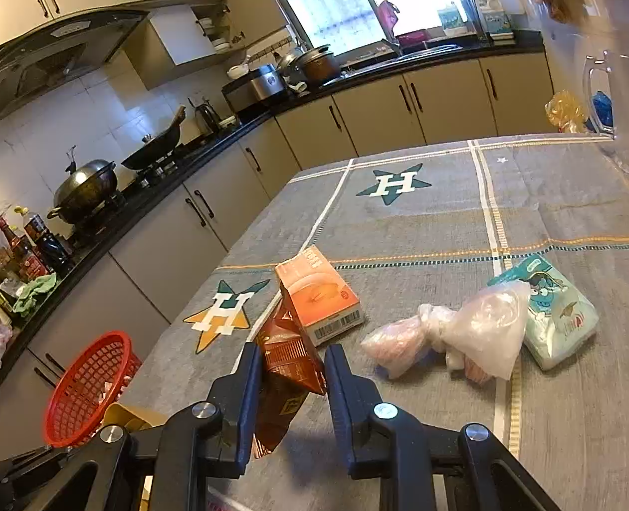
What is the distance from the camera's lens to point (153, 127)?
1467 millimetres

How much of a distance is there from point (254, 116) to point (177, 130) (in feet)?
1.67

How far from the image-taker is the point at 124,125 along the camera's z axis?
130.0 cm

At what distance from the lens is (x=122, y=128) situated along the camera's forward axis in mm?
1293

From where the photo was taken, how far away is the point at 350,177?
0.47m

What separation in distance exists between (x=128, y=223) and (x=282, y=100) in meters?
1.15

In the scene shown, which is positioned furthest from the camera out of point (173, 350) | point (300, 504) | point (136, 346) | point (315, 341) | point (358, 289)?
point (136, 346)

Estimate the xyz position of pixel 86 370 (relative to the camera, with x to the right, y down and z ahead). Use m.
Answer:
(-0.371, 0.186, 0.371)

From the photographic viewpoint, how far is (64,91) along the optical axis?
0.96 m

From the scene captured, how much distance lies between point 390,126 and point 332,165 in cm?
99.4

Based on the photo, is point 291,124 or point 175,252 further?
point 291,124

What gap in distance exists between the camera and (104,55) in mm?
1028

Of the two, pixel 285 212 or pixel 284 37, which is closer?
pixel 285 212

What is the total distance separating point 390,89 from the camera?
1.24 m

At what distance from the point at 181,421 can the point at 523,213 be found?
1.048 feet

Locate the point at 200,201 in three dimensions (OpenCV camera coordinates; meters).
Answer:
(-0.431, -0.212, 1.101)

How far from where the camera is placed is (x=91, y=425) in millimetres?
225
